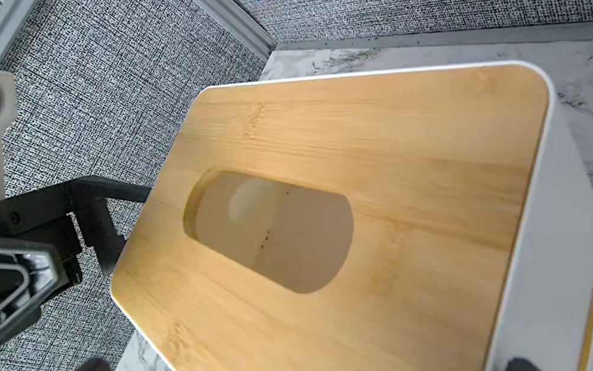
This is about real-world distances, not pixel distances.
pixel column 566, row 270 to pixel column 33, row 245 straight line - 20cm.
pixel column 135, row 17 rearward offset from pixel column 489, row 48 - 26cm.
pixel column 566, row 270 distance from lens - 12cm.
camera-to-pixel column 375, row 83 distance - 15cm.
pixel column 322, row 293 camera depth - 13cm.
depth order pixel column 307, row 357 vs pixel column 33, row 245 - farther - Pixel column 33, row 245.
distance between pixel column 489, row 48 and pixel column 135, row 17 - 59cm.
straight-line distance pixel column 375, row 83 to pixel column 322, row 293 - 7cm.
